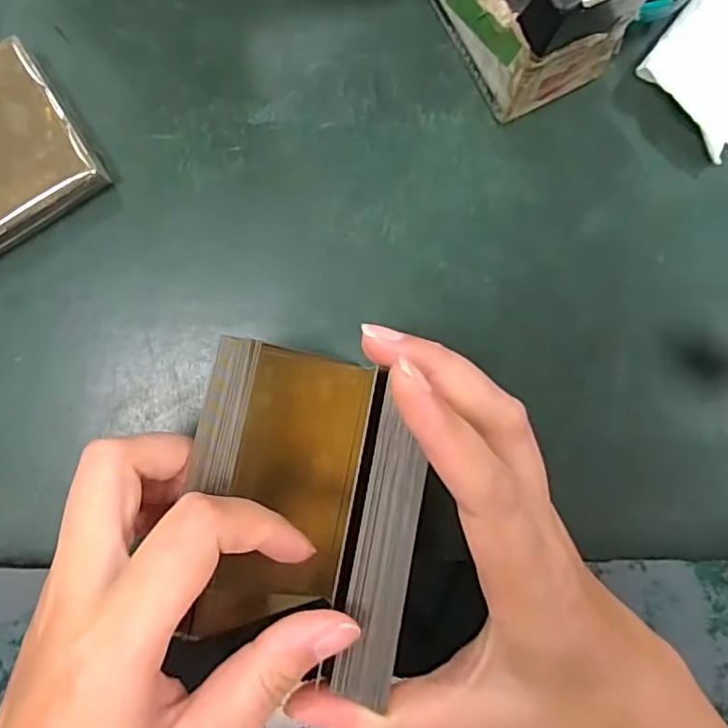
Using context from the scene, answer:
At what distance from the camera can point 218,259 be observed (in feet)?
0.912

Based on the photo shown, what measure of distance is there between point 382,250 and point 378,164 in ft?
0.136

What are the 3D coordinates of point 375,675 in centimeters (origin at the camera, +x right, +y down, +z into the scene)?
(0.2, 9.2, 19.6)

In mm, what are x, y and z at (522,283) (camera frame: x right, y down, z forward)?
(72, -40, 286)

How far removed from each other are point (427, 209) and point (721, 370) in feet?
0.489

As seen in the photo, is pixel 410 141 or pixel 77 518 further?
pixel 410 141

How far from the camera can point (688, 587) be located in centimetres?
104.0

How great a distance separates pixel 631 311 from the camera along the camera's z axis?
0.290 meters

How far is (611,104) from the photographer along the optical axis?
29.0cm

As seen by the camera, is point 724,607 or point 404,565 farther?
point 724,607

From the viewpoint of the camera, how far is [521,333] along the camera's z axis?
0.287m

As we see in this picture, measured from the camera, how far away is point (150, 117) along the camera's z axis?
272mm

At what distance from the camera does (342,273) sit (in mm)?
281

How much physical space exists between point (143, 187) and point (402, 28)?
0.492 ft

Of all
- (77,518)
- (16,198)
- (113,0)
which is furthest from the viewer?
(113,0)

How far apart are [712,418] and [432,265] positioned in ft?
0.457

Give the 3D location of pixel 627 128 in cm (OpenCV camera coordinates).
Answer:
(12.4, -11.5, 29.0)

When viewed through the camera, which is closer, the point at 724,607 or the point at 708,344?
the point at 708,344

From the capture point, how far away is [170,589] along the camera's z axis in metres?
0.171

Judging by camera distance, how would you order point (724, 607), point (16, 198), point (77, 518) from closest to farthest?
point (77, 518), point (16, 198), point (724, 607)

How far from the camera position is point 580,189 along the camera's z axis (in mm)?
288

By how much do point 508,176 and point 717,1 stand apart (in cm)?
12.7

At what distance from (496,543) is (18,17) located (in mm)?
320
